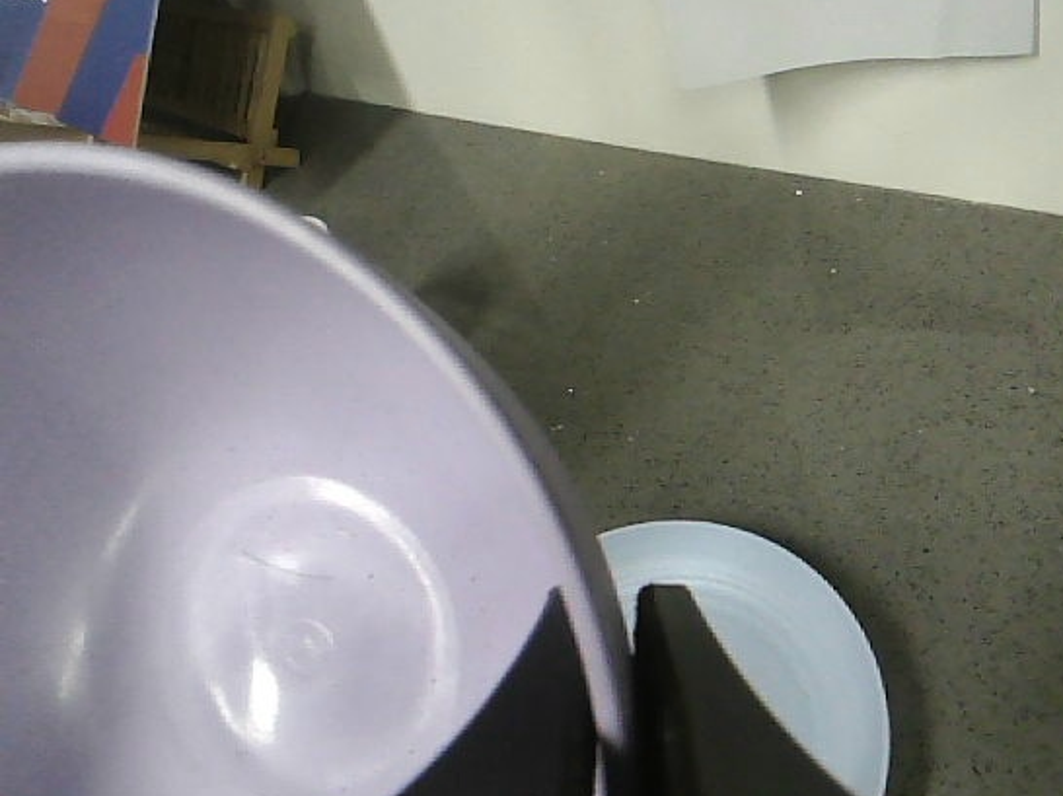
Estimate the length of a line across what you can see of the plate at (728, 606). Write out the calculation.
True span: about 16.8 cm
Endpoints: (619, 528), (889, 723)
Span in the image = sqrt((889 - 619)^2 + (723 - 528)^2) = 333 px
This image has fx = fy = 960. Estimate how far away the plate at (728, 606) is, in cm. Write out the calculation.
Distance = focal length * true span / span in the image = 960 * 16.8 / 333 = 48.4 cm
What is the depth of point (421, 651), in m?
0.15
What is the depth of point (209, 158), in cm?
89.1
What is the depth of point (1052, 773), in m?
0.40
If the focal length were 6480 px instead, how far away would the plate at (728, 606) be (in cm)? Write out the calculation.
Distance = focal length * true span / span in the image = 6480 * 16.8 / 333 = 326.9 cm
